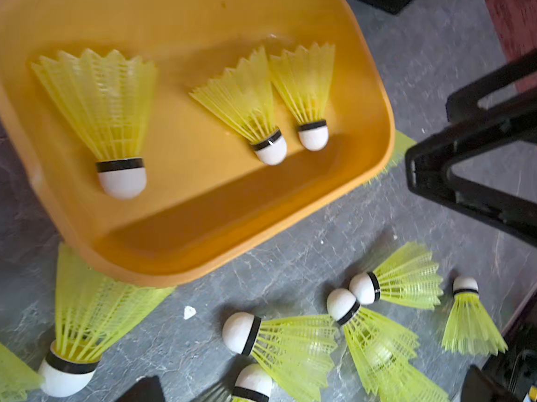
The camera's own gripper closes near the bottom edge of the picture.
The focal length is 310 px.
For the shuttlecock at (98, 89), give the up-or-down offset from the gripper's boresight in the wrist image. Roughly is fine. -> up by 0.07 m
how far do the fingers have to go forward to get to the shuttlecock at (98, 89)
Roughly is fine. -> about 0.12 m
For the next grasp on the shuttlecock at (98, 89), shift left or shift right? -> left
